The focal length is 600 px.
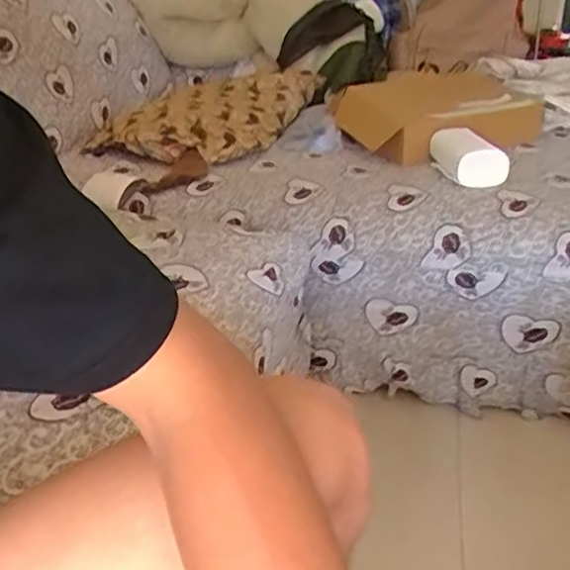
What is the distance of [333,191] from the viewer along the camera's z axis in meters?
1.113

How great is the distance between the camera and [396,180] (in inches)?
44.66

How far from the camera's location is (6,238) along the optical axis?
225 millimetres

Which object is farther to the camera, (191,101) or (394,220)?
(191,101)

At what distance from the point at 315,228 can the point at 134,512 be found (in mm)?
801

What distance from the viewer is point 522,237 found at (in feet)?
3.145

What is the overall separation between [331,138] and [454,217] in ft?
1.398

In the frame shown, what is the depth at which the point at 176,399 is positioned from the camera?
0.260 meters

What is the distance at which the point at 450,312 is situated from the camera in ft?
3.391

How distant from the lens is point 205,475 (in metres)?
0.253

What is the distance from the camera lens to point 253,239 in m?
0.935

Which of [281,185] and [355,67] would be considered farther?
[355,67]

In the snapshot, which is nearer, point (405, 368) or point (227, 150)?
point (405, 368)

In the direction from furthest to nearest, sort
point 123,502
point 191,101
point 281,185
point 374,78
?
point 374,78, point 191,101, point 281,185, point 123,502

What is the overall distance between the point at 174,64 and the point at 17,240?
5.705 feet

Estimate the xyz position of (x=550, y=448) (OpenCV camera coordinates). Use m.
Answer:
(0.486, 0.300, 1.103)

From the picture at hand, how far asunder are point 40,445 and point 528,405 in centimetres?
88.7

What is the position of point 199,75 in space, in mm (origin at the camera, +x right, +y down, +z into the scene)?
(-253, -619, 1785)

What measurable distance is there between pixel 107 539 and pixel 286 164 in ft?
3.467

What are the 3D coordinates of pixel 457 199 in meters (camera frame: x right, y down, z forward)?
(0.304, -0.151, 1.062)

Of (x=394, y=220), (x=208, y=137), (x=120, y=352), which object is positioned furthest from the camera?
(x=208, y=137)

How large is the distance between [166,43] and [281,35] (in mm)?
375

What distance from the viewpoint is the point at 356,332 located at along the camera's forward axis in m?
1.101
